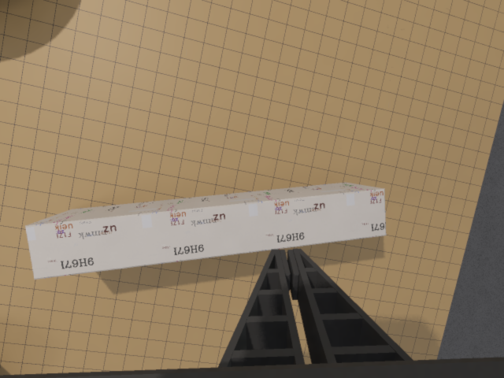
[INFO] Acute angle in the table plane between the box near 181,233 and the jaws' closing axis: 4 deg
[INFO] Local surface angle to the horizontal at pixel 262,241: 0 deg
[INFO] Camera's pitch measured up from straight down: 10 deg
